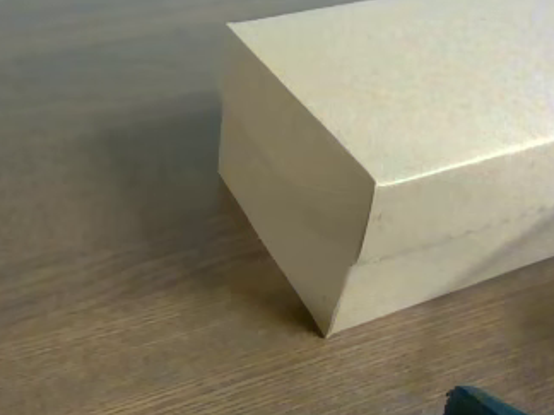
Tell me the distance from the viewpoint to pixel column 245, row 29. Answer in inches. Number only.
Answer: 11.1
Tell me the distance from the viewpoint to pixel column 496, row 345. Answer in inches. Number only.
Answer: 11.4
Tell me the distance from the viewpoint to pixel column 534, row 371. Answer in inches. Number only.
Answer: 11.1
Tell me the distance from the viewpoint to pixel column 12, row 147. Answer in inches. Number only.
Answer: 13.8
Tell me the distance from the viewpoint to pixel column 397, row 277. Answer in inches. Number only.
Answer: 10.5
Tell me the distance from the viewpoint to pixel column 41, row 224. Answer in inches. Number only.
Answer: 12.0
